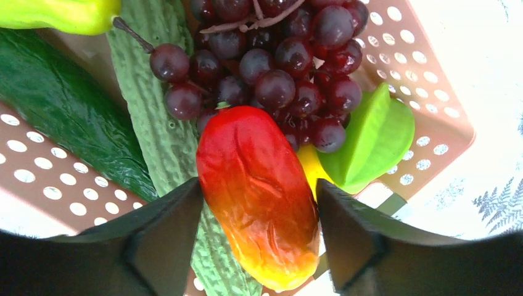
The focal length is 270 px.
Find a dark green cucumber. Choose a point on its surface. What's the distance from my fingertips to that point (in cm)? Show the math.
Where the fingertips would meet: pixel (258, 184), depth ≈ 14.9 cm
Dark green cucumber: pixel (51, 92), depth ≈ 15.1 cm
Forward = object depth − fingertip depth = 15.1 − 14.9 = 0.2 cm
Right of the fingertips ≈ -11.9 cm
Down from the fingertips ≈ -5.2 cm
Distance = √(forward² + right² + down²) = √(0.2² + (-11.9)² + (-5.2)²) = 13.0 cm
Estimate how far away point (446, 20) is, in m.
0.22
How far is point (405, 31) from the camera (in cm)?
14.2
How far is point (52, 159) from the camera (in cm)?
15.5
